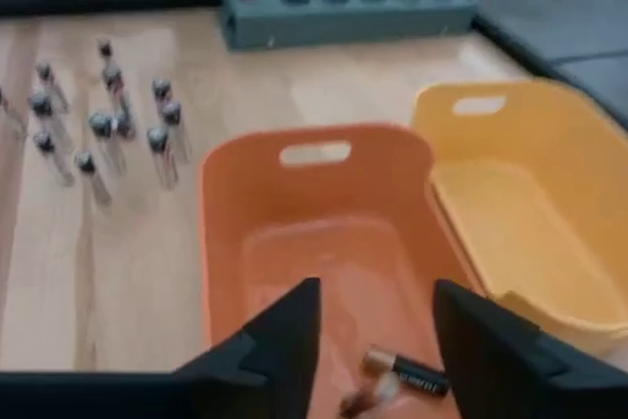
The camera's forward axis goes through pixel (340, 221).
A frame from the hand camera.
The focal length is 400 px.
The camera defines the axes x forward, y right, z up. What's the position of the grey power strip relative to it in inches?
(17.2, -3.4, 8.7)
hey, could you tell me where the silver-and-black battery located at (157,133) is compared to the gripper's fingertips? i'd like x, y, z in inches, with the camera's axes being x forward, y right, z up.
(6.5, -5.5, 3.1)
